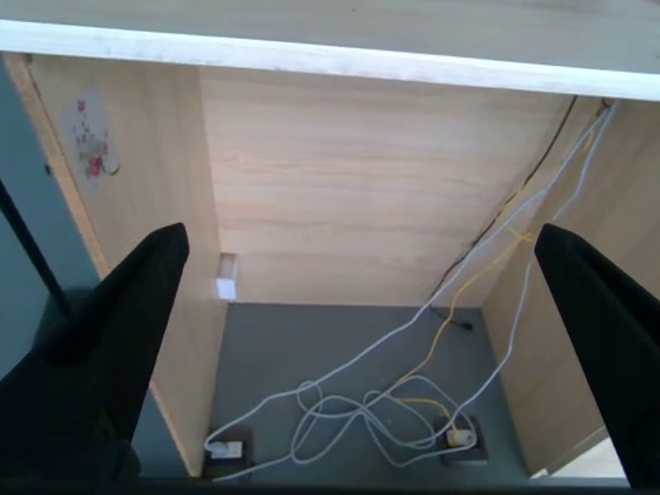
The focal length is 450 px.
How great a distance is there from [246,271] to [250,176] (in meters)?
0.296

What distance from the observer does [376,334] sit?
1220 millimetres

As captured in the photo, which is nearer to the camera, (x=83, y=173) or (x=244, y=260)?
(x=83, y=173)

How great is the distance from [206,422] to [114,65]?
797 mm

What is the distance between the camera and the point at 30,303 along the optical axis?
115.8cm

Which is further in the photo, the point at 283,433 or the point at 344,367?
the point at 344,367

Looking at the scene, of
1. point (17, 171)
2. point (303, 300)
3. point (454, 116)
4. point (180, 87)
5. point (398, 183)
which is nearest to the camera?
point (180, 87)

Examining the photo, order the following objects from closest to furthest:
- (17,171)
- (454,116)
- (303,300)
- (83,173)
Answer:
(83,173), (454,116), (303,300), (17,171)

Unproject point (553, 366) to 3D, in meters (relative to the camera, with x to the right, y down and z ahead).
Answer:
(0.473, 0.253, 0.963)

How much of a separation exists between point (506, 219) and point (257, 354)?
68.1 centimetres

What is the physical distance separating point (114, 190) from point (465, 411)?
0.972 m

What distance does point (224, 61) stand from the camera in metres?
0.275

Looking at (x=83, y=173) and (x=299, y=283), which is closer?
(x=83, y=173)

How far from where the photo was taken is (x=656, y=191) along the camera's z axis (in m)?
0.723

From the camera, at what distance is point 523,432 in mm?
1067

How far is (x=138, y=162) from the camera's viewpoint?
0.506 meters

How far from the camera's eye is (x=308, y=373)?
1137 millimetres

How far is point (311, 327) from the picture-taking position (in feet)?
3.997

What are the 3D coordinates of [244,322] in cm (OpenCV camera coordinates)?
(-22.5, 20.0, 120.9)

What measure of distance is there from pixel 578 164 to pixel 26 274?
1.345 meters

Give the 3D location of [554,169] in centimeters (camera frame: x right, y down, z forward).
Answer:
(45.7, -15.7, 93.2)

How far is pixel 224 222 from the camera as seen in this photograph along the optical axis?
102.9cm

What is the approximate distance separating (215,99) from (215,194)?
0.218m
